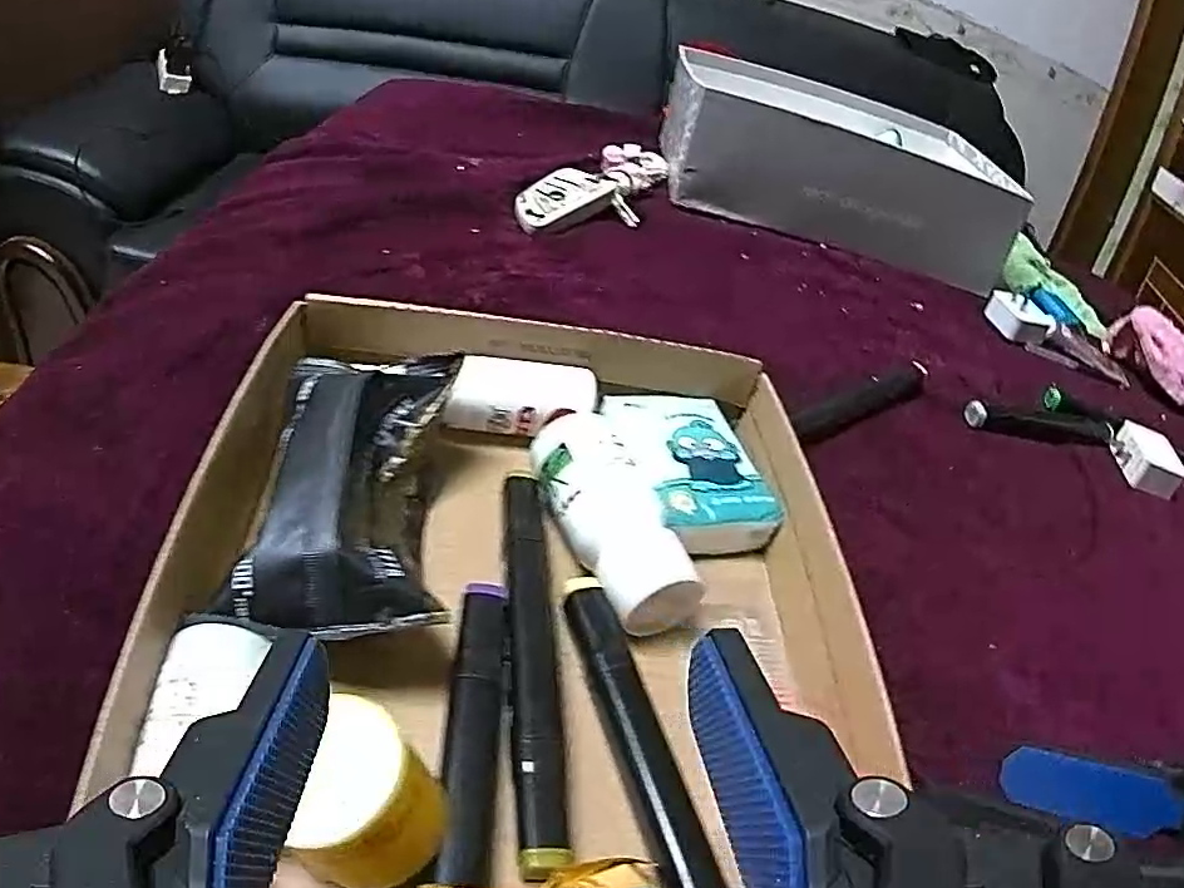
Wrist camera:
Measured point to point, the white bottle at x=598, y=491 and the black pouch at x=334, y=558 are 4 inches apart.
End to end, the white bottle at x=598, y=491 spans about 3 inches.
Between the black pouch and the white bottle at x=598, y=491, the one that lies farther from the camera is the white bottle.
